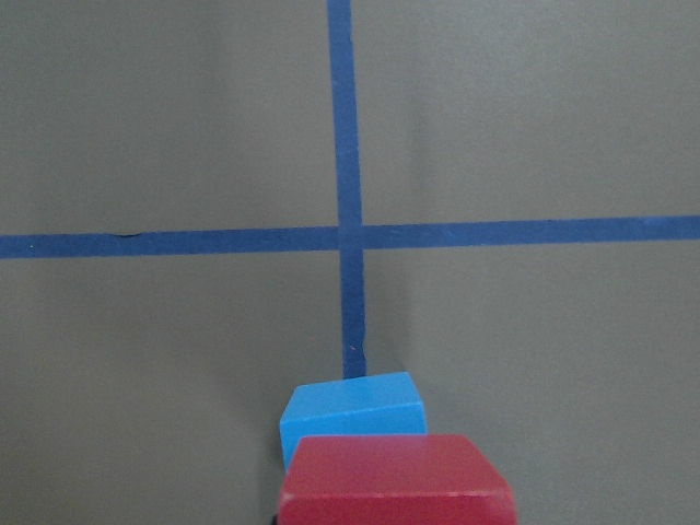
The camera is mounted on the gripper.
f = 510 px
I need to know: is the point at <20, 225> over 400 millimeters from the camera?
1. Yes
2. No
2

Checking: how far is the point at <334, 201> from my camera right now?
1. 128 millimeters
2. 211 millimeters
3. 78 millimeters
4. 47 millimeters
2

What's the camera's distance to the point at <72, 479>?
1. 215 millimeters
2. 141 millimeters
1

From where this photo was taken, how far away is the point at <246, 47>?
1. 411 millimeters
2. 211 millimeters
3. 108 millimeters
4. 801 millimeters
2

